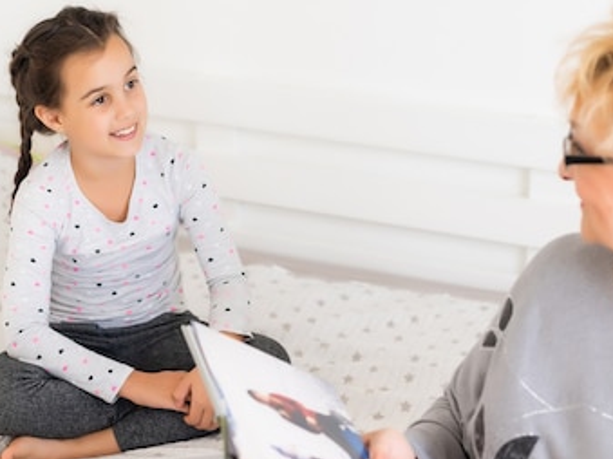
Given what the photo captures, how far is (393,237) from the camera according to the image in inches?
96.1

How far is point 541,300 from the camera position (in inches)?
50.0

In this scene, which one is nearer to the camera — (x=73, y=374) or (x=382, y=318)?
(x=73, y=374)

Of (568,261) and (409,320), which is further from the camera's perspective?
(409,320)

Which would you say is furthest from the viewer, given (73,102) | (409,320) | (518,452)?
(409,320)

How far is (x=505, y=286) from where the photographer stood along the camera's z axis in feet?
7.78

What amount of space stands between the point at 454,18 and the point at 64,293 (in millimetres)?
802

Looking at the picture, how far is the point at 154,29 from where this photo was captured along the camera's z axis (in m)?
2.50

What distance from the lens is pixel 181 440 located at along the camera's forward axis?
187 centimetres

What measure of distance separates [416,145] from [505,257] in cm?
25

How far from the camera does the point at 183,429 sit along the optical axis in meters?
1.86

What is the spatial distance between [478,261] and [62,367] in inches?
33.3

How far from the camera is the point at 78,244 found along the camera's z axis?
1883 mm

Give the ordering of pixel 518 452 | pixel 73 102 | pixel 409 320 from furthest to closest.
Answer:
pixel 409 320, pixel 73 102, pixel 518 452

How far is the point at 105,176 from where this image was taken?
6.23 ft

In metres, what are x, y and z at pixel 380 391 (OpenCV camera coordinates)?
(0.11, 0.23, 1.99)

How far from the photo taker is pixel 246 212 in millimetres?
2540

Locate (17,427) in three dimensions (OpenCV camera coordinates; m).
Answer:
(-0.39, 0.27, 1.83)

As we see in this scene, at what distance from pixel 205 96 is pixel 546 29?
62cm

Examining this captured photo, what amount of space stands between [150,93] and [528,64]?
0.69 m

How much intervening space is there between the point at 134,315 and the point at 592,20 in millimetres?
858

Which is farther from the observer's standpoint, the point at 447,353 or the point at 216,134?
the point at 216,134

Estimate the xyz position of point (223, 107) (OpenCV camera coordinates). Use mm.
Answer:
(-148, -217, 2453)
